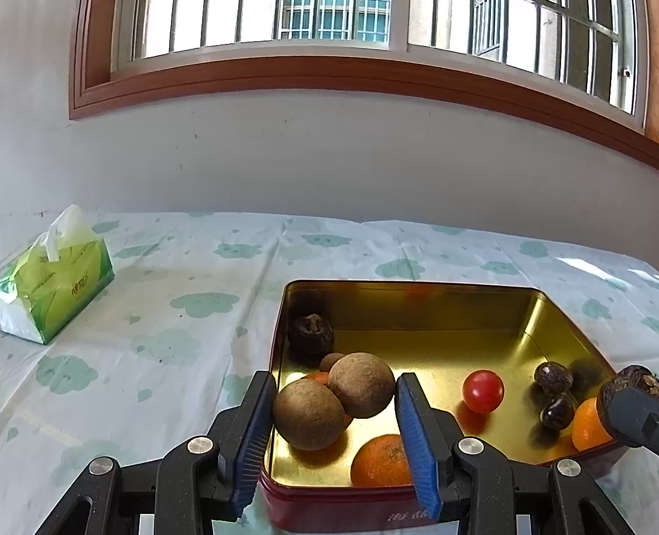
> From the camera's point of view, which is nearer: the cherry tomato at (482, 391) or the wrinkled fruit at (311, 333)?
The cherry tomato
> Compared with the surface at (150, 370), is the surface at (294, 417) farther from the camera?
No
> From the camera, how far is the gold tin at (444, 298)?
28.0 centimeters
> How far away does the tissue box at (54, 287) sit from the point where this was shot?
24.9 centimeters
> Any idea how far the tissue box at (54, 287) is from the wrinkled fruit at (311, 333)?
25.3 centimeters
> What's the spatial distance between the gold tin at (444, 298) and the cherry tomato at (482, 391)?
9.7 centimeters
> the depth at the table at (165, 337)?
26.6 centimeters
